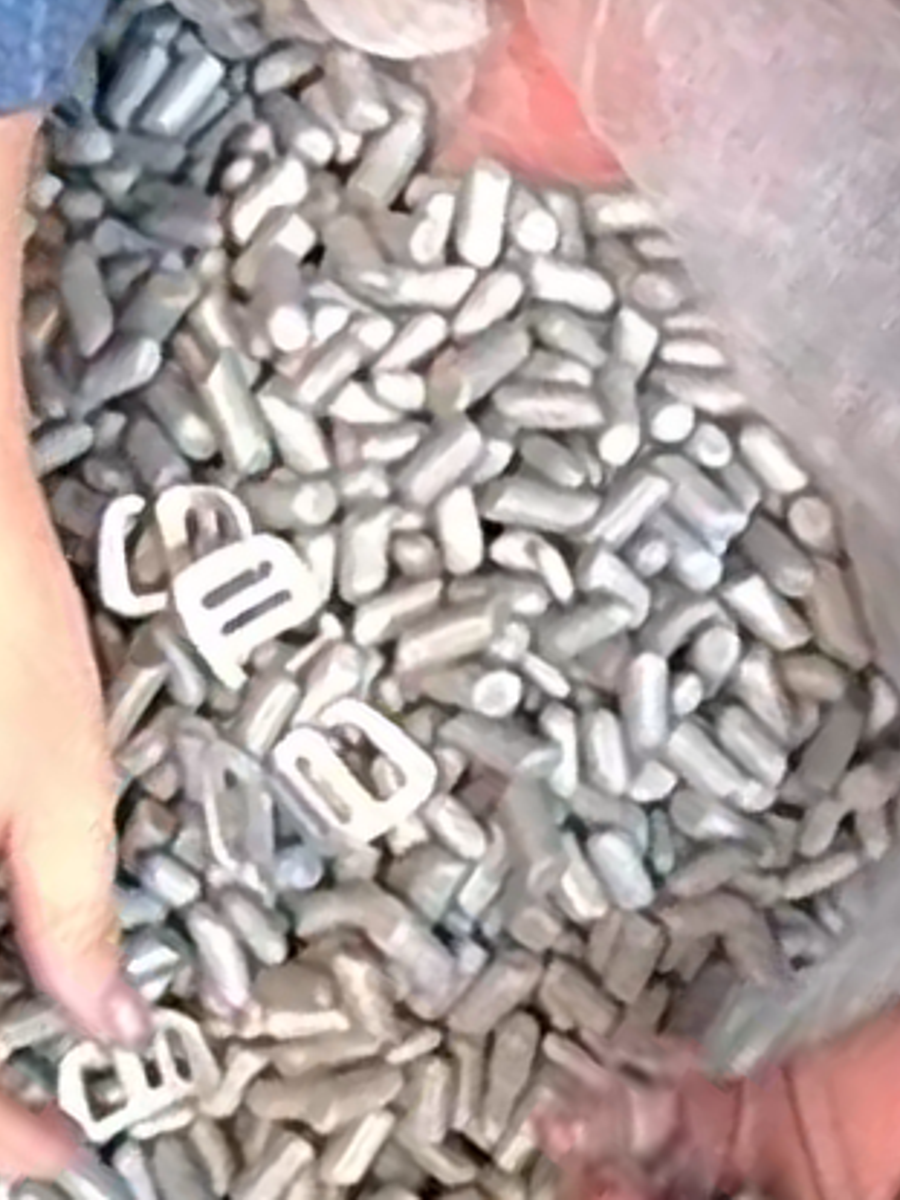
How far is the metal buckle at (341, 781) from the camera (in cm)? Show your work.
Opposite edges: (305, 723), (408, 820)
Actual size ≈ 2.8 cm
Apparent size = √((408 − 305)² + (820 − 723)²) = 141 px
Focal length ≈ 1890 px
Distance from the camera = focal length × actual size / apparent size = 1890 × 2.8 / 141 = 37.5 cm
